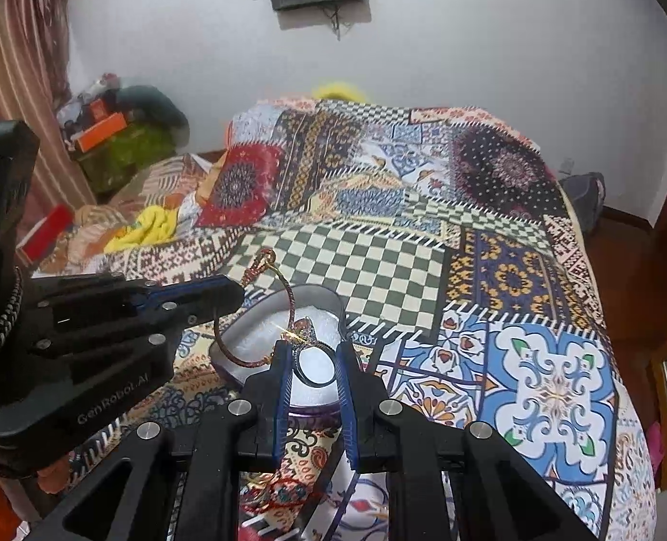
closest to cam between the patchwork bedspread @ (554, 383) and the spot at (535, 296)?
the patchwork bedspread @ (554, 383)
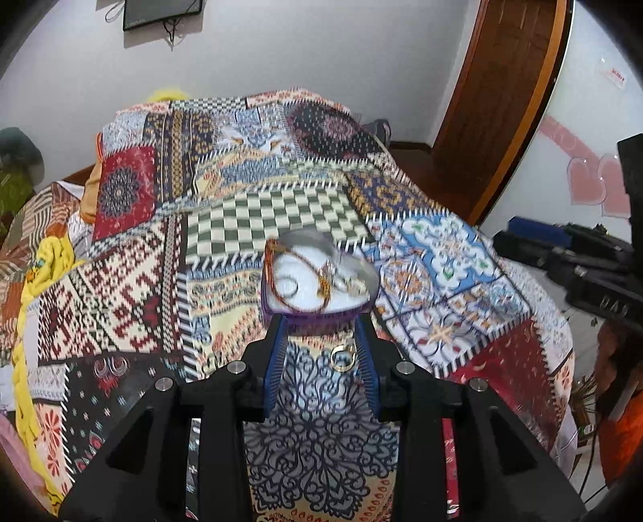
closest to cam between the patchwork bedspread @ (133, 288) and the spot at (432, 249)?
the patchwork bedspread @ (133, 288)
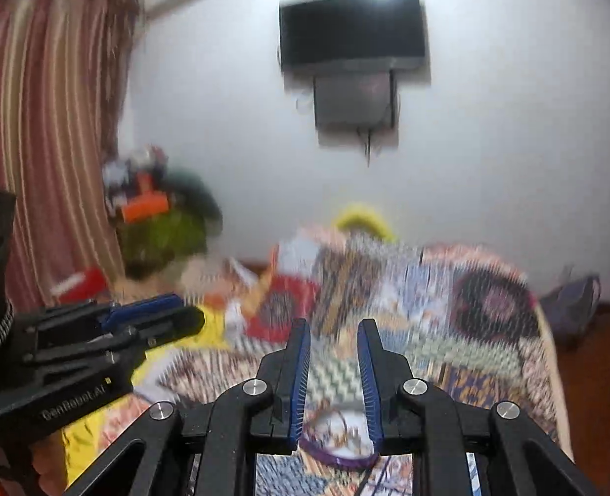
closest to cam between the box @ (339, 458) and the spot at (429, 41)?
the box @ (339, 458)
